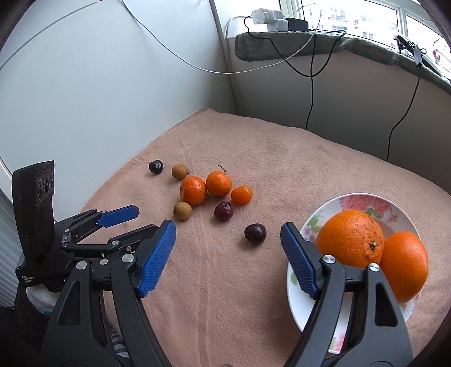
[request] Measure the width of the dark plum from the image. Measure in mm.
[reply] 25 millimeters.
